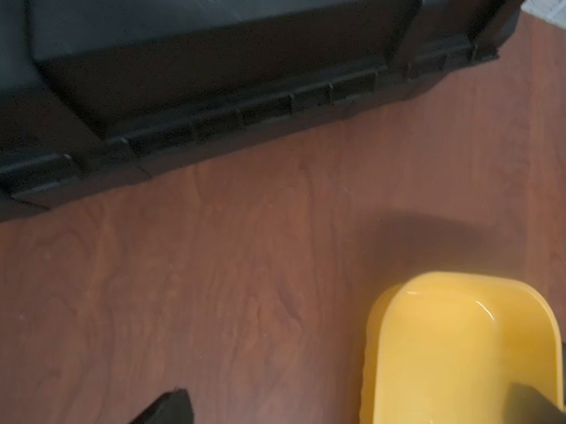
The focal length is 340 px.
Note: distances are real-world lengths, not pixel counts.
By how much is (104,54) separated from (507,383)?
0.38 m

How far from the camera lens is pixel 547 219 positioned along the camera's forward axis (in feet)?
1.08

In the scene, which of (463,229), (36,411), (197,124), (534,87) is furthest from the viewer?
(534,87)

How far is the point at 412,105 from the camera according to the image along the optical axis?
33.3 centimetres

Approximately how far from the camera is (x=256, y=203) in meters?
0.31

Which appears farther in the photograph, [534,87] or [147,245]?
[534,87]

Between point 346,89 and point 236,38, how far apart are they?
0.287ft

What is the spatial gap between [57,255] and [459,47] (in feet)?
1.07

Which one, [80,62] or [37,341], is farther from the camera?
[37,341]

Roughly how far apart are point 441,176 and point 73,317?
33.2 centimetres

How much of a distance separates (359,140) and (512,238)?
7.61 inches

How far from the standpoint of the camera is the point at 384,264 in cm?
30.7

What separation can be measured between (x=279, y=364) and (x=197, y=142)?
18.2cm

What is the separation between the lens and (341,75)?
208 millimetres

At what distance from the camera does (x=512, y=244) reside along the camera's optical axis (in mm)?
320

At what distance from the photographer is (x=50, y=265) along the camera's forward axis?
0.29 meters

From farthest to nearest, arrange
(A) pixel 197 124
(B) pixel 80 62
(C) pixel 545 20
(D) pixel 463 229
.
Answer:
(C) pixel 545 20 → (D) pixel 463 229 → (A) pixel 197 124 → (B) pixel 80 62

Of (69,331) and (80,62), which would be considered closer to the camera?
(80,62)

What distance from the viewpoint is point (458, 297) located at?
30.7 cm

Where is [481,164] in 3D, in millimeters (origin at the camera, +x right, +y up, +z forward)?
(214, 47, 330)

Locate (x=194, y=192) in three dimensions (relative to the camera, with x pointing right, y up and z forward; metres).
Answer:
(-0.070, 0.015, 0.306)

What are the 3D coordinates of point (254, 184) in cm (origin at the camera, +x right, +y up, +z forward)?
(-2.2, 2.3, 31.0)

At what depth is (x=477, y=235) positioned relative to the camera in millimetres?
318
